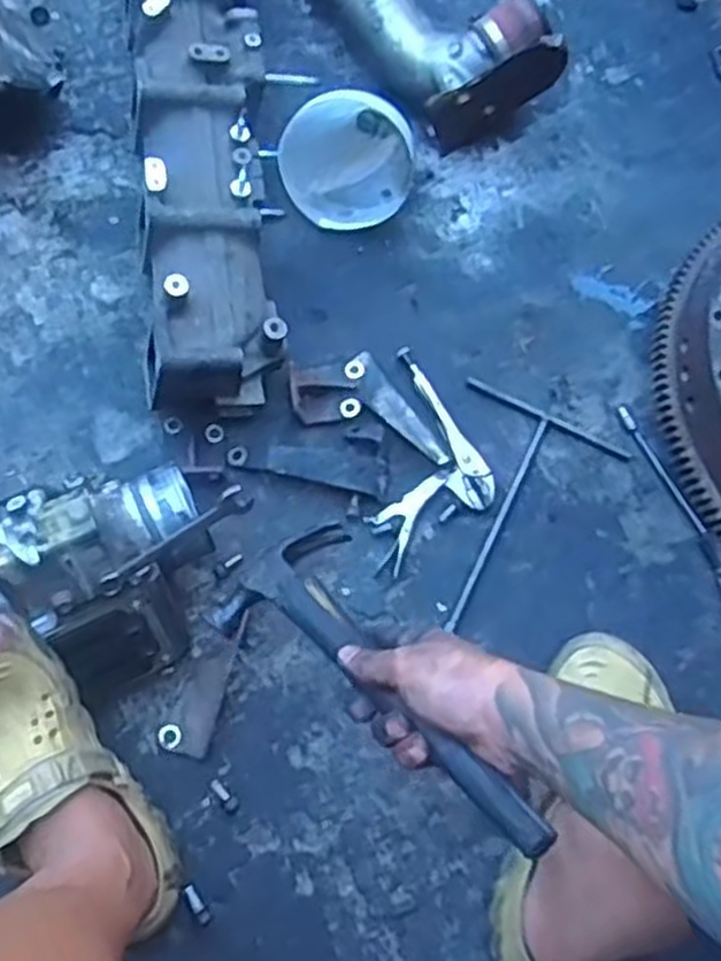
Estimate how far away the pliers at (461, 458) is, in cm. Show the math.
Edge pixels: (397, 352), (397, 578)
Actual span across the line of sight ≈ 23.6 cm
Span in the image = 578 - 352 = 226 px
Focal length ≈ 880 px
Distance from the camera = focal length × actual span / span in the image = 880 × 23.6 / 226 = 91.9 cm
